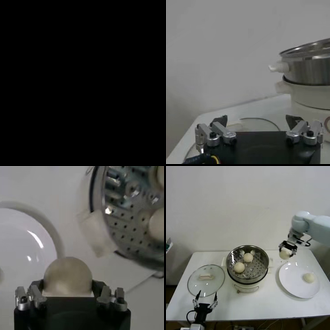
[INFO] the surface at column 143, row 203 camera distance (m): 0.349
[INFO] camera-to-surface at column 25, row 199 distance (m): 0.409
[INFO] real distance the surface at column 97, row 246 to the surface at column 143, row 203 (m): 0.157
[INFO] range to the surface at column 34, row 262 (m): 0.451
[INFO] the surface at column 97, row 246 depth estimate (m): 0.289
